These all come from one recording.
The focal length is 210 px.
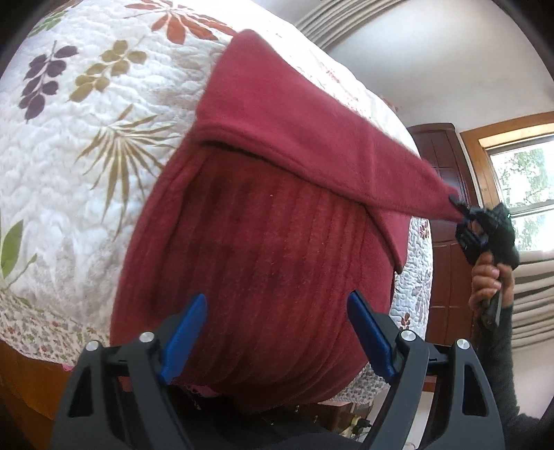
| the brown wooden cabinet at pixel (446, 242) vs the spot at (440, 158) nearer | The brown wooden cabinet at pixel (446, 242). |
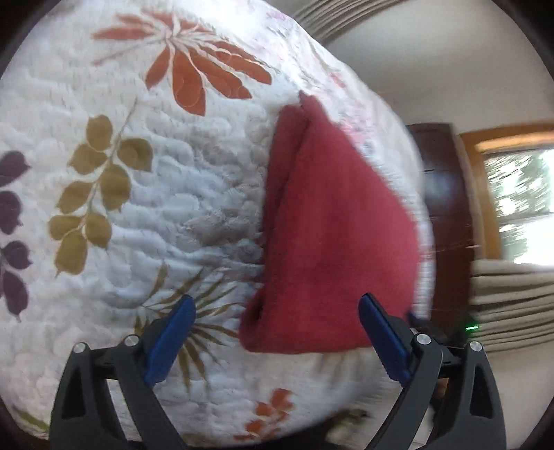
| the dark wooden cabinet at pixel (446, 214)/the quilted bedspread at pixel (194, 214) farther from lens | The dark wooden cabinet. |
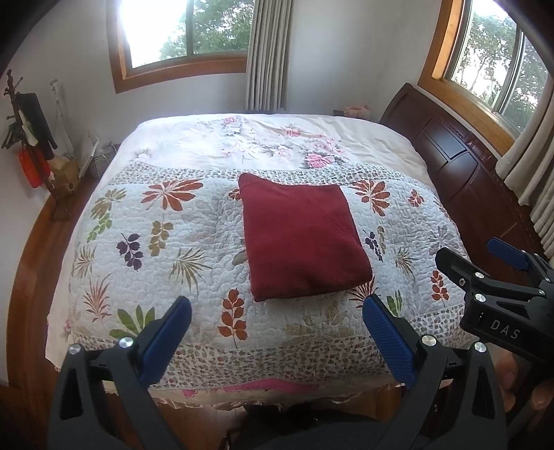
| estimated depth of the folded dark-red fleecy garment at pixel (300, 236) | 39 cm. |
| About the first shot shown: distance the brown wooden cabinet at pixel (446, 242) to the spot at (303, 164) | 117 cm. |
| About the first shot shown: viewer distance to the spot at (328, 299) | 20 cm. |
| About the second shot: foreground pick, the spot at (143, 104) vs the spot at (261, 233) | The spot at (143, 104). |
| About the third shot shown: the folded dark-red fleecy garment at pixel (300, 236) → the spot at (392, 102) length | 175 cm. |
